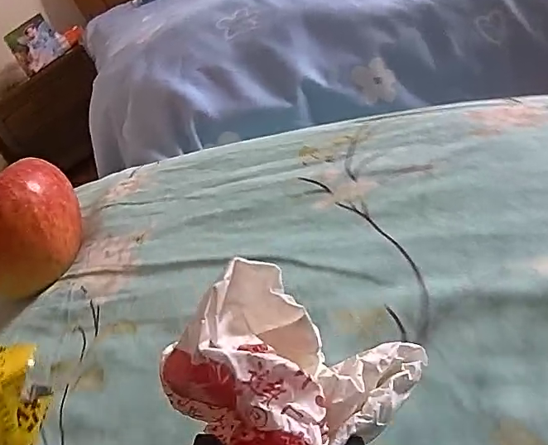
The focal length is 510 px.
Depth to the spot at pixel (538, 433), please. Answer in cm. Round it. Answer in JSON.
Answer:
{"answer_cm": 12}
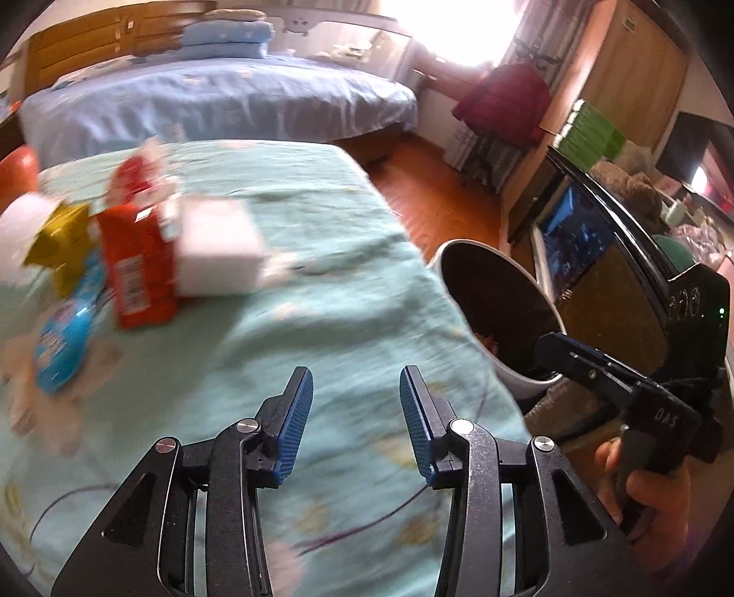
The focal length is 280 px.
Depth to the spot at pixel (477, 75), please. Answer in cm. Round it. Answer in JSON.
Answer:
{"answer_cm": 160}
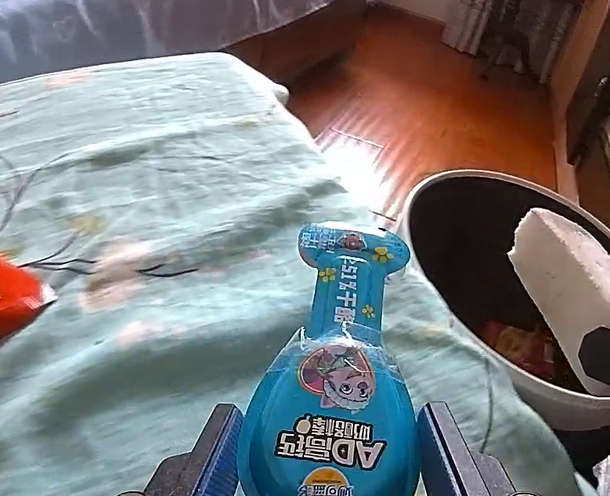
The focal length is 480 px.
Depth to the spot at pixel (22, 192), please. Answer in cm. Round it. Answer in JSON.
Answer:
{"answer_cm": 23}
